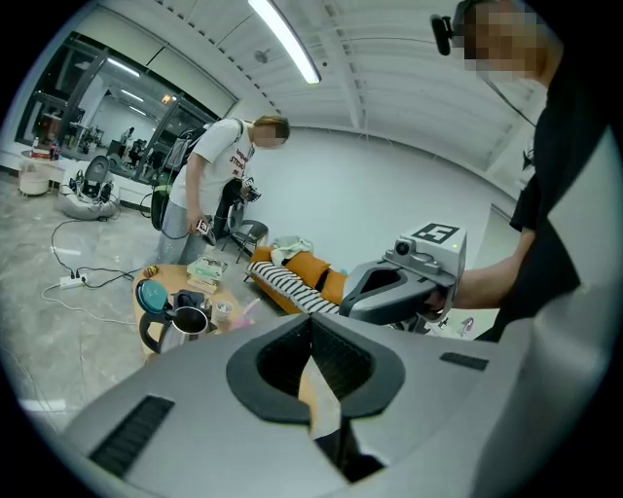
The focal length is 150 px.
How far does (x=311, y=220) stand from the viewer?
2.195 m

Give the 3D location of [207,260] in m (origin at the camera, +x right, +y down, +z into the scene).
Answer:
(-0.626, 0.089, 0.802)

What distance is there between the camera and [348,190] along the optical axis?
6.650 feet

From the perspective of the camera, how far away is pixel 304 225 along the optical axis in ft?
7.304

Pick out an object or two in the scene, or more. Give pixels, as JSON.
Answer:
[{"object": "teapot", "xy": [179, 327]}]

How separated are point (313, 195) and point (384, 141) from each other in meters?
1.415

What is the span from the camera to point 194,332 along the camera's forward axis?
33.9 centimetres

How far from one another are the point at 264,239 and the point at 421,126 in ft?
9.787

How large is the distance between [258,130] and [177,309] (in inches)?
40.63

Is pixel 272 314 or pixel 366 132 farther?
pixel 366 132

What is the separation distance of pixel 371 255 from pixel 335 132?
7.171 feet

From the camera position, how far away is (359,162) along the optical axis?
1.990 m

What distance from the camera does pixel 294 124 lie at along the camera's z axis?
2470mm

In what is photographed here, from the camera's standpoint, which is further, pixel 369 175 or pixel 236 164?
pixel 369 175

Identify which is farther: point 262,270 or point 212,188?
point 262,270

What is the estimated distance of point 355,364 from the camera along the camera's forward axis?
66 mm

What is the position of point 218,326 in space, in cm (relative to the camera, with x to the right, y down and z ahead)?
(-38.4, 34.3, 51.9)

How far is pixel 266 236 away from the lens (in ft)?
8.023
